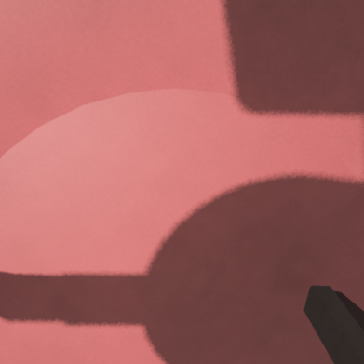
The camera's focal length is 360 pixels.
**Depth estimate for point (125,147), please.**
about 96 mm

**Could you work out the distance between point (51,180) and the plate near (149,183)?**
about 27 mm

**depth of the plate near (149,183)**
about 100 mm

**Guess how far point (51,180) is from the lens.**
about 96 mm

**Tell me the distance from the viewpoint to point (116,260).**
about 108 mm

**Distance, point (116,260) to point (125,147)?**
about 36 mm

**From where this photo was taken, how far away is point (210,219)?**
about 107 mm

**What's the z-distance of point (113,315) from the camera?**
about 116 mm

